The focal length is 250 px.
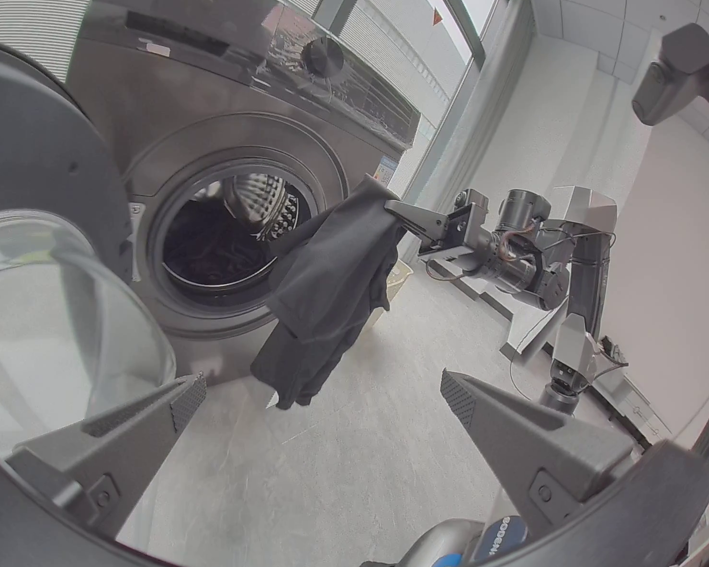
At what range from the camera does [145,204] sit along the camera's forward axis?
0.794ft

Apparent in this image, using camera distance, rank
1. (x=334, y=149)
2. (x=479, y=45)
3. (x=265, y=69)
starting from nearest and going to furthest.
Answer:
(x=265, y=69) → (x=334, y=149) → (x=479, y=45)

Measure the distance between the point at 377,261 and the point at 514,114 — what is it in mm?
2719

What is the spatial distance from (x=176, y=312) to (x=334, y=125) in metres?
0.429

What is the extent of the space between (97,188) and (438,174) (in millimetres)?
2129

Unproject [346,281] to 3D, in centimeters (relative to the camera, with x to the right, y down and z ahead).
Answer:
(-0.8, -0.2, 26.6)

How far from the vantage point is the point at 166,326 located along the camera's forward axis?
1.261 feet

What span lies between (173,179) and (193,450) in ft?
1.945

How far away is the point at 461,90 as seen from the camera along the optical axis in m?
1.666

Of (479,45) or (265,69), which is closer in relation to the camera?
(265,69)

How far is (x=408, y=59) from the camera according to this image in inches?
46.32

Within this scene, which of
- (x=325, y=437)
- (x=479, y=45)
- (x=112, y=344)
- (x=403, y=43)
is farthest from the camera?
(x=479, y=45)

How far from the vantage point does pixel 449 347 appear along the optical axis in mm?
1469

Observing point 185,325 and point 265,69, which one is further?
point 185,325

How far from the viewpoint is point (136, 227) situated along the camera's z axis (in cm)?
24.8

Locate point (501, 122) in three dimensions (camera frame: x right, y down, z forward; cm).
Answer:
(149.7, -149.6, 195.8)

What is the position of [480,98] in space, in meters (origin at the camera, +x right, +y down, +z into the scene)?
(1.068, -1.424, 1.567)

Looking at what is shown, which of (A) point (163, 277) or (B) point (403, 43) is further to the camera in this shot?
(B) point (403, 43)

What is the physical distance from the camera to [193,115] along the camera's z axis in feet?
0.694

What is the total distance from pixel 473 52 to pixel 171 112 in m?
2.450

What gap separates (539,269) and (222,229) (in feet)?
1.996

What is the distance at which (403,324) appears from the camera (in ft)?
4.728

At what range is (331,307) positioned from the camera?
0.267 m
